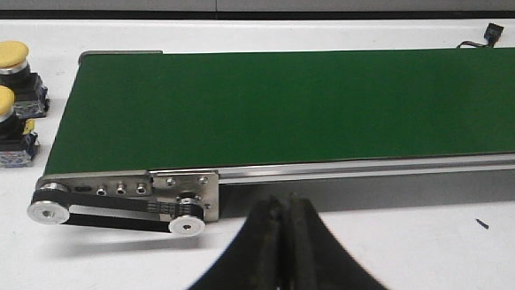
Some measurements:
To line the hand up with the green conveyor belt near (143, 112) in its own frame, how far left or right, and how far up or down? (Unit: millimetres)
left: 116mm; down: 47mm

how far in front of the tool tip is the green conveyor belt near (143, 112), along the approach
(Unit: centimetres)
26.6cm

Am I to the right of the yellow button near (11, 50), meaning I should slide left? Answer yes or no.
yes

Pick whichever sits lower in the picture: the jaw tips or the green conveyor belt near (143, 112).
the jaw tips

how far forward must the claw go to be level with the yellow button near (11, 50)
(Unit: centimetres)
32.5cm

